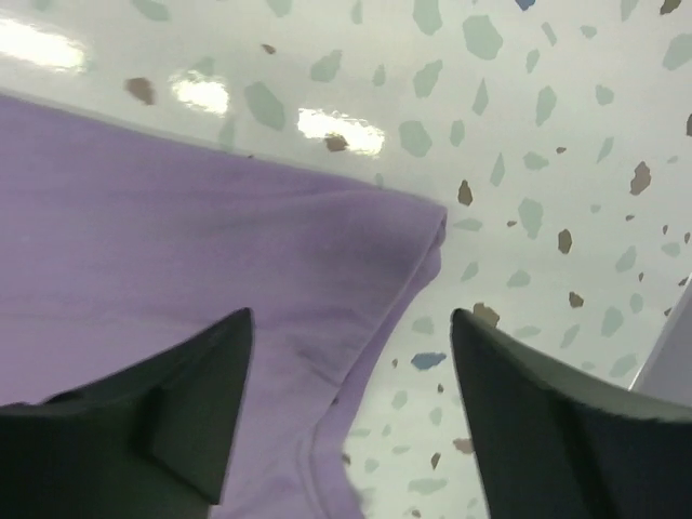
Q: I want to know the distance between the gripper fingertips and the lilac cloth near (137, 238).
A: 4.1 inches
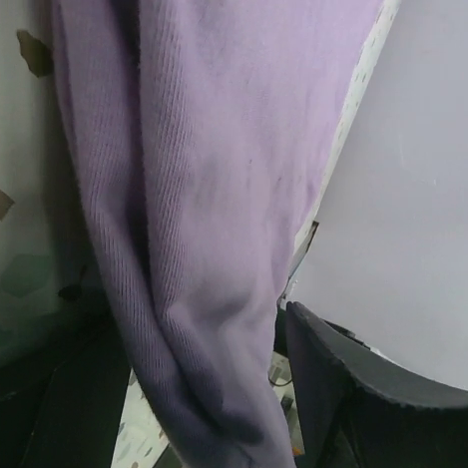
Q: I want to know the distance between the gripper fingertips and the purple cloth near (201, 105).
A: 3.2 inches
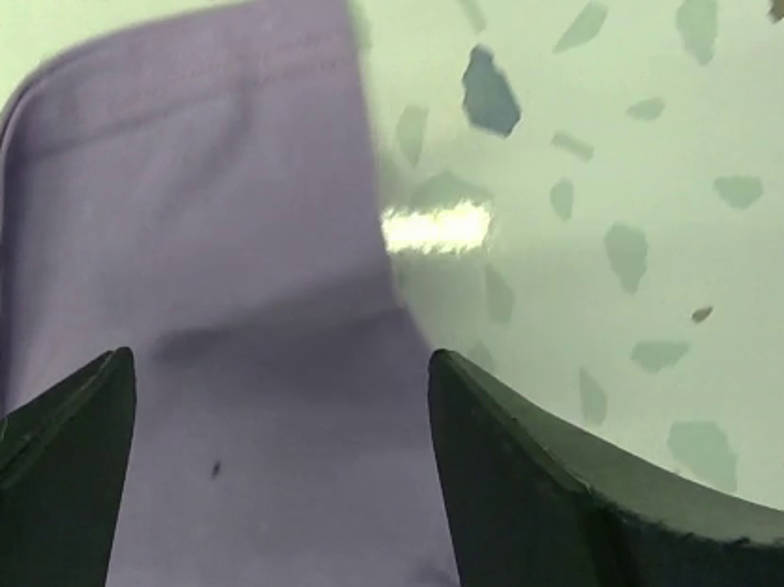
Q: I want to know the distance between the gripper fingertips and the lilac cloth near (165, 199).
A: 2.3 inches
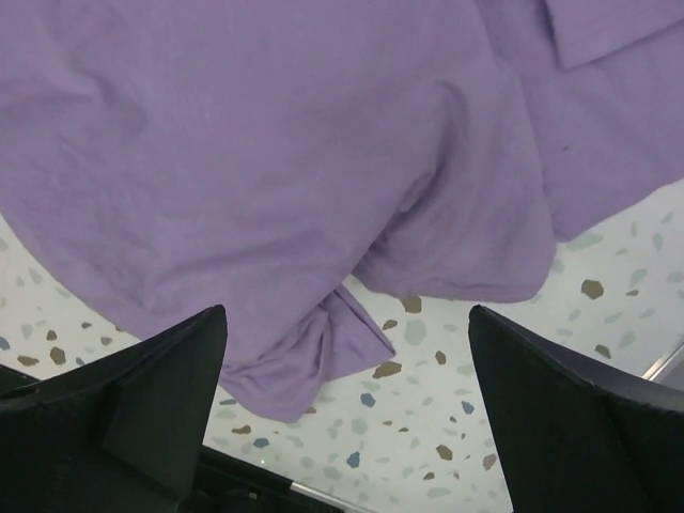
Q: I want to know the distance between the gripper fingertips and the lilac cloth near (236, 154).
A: 7.4 inches
